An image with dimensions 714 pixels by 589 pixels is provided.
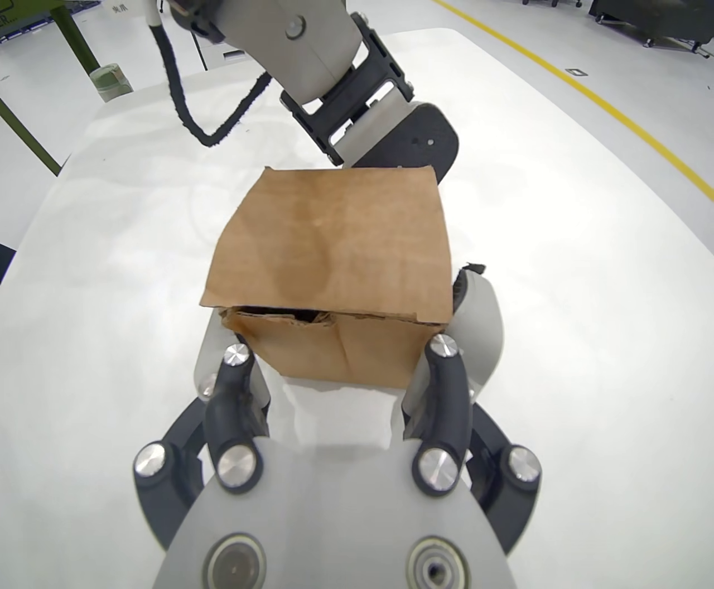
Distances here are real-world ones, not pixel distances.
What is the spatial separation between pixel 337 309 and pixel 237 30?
4.00 inches

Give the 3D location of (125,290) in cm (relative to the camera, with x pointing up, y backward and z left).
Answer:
(-0.8, -20.2, 17.4)

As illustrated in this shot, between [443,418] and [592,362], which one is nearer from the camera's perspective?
[443,418]

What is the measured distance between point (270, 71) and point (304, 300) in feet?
0.30

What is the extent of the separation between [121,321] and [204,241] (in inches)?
3.30

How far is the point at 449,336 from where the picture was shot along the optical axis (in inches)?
3.18

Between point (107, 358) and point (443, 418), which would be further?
point (107, 358)

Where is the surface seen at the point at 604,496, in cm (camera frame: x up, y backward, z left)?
(-10.4, -11.2, -12.3)

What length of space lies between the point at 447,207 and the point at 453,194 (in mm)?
16

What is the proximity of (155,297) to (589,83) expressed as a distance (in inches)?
99.03

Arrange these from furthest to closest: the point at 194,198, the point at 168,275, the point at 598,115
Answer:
the point at 598,115 > the point at 194,198 > the point at 168,275

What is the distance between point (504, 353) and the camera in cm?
15.2

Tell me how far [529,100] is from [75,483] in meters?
0.51

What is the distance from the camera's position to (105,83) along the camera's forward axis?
628 millimetres

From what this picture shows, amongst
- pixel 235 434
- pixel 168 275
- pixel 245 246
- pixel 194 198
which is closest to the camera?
pixel 235 434

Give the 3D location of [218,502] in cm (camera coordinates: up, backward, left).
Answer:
(-4.5, -5.2, 2.7)

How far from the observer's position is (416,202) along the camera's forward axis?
0.10 m

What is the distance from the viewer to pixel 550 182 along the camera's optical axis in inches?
8.56

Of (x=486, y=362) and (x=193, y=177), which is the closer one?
(x=486, y=362)

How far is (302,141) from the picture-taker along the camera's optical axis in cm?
27.9

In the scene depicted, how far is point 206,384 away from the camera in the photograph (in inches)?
3.11

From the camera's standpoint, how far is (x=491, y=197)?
0.21 meters

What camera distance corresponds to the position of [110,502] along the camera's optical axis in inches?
5.16
